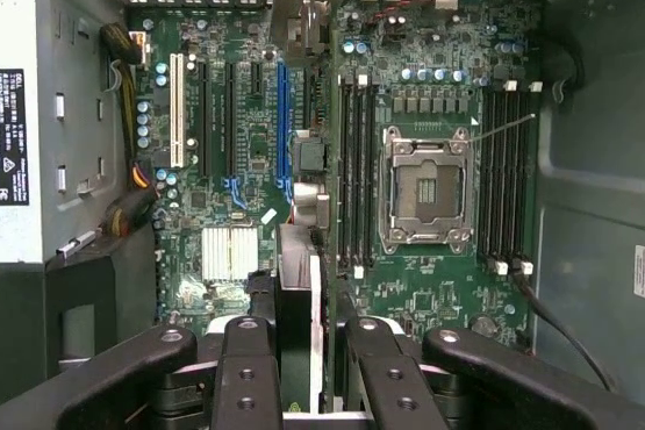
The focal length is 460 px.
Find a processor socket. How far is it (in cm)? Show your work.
Pixel: (424, 173)
Edge pixels: (425, 140), (425, 243)
Size in pixels = 243 - 140 = 103 px
Real size ≈ 8.3 cm
Depth = focal length × real size / size in pixels = 460 × 8.3 / 103 = 37.1 cm
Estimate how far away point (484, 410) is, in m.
0.096
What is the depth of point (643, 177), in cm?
26.8
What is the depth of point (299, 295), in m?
0.120
